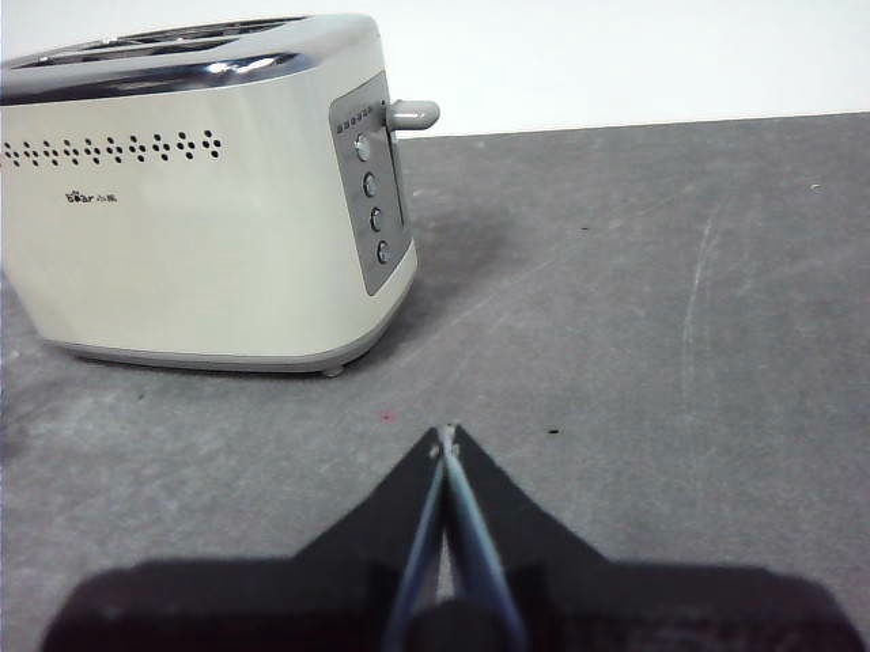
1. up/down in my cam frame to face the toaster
up
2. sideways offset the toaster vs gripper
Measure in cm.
left: 11.9
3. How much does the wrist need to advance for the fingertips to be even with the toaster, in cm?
20.2
